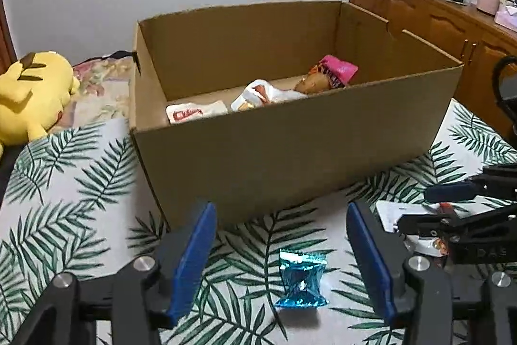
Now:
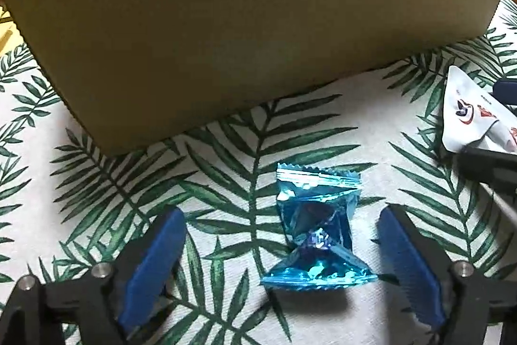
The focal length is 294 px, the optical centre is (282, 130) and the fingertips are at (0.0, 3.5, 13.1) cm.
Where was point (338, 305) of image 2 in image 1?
[312, 322]
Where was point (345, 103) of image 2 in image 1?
[319, 213]
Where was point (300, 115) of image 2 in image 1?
[292, 221]
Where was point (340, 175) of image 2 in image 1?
[314, 256]
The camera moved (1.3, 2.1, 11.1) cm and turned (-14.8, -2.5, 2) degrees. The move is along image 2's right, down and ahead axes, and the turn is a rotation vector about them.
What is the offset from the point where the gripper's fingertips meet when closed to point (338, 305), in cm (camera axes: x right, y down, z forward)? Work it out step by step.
In image 1: (312, 322)
Lens distortion: too large to triangulate
Depth by eye: about 9.8 cm
Right of the camera: about 2.2 cm
Down from the camera: about 6.8 cm
Offset = (right, down, depth) - fingertips = (2.2, 6.8, 9.8) - (0.0, 3.5, 13.1) = (2.2, 3.3, -3.3) cm
Would closing now pinch that exact spot? no
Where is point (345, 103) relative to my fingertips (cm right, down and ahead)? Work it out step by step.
In image 1: (319, 213)
Lens distortion: too large to triangulate
Depth by eye: about 16.0 cm
Right of the camera = (x - centre x) * depth / focal length = (345 - 282) * 16.0 / 294 = 3.4 cm
Down from the camera = (y - centre y) * depth / focal length = (103 - 130) * 16.0 / 294 = -1.5 cm
Offset = (right, down, depth) - fingertips = (3.4, -1.5, 16.0) - (0.0, 3.5, 13.1) = (3.4, -5.0, 2.9) cm
Would closing now pinch that exact spot? no
